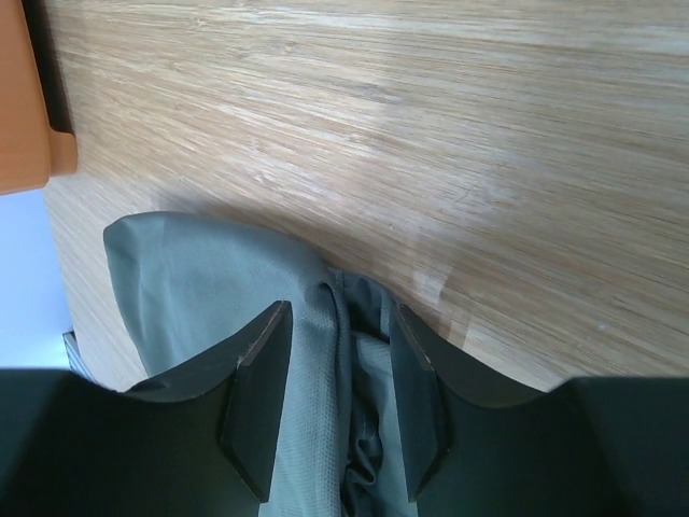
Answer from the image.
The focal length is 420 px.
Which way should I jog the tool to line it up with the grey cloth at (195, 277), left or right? Left, I think.
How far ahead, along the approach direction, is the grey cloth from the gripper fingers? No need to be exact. Something like 5cm.
